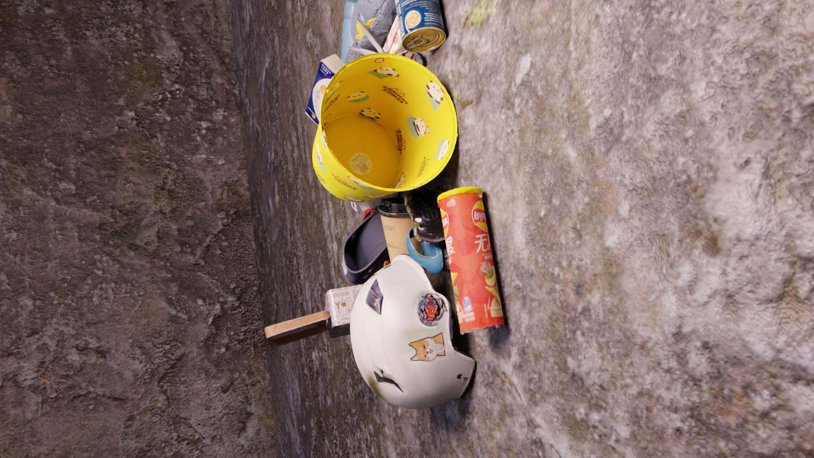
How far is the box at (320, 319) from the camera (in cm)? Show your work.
Opposite edges: (269, 343), (362, 285)
Physical span across the view ≈ 23.4 cm
Span in the image = √((362 − 269)² + (343 − 285)²) = 110 px
Focal length ≈ 580 px
Depth = focal length × physical span ÷ span in the image = 580 × 23.4 ÷ 110 = 123.4 cm
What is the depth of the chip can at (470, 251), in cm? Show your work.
Opposite edges: (458, 188), (483, 329)
Physical span across the view ≈ 22.0 cm
Span in the image = √((483 − 458)² + (329 − 188)²) = 143 px
Depth = focal length × physical span ÷ span in the image = 580 × 22.0 ÷ 143 = 89.2 cm
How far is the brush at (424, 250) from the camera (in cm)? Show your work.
Opposite edges: (406, 242), (448, 263)
Physical span across the view ≈ 8.1 cm
Span in the image = √((448 − 406)² + (263 − 242)²) = 47 px
Depth = focal length × physical span ÷ span in the image = 580 × 8.1 ÷ 47 = 100.0 cm
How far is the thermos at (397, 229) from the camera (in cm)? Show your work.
Opposite edges: (390, 197), (403, 254)
Physical span across the view ≈ 11.0 cm
Span in the image = √((403 − 390)² + (254 − 197)²) = 58 px
Depth = focal length × physical span ÷ span in the image = 580 × 11.0 ÷ 58 = 110.0 cm
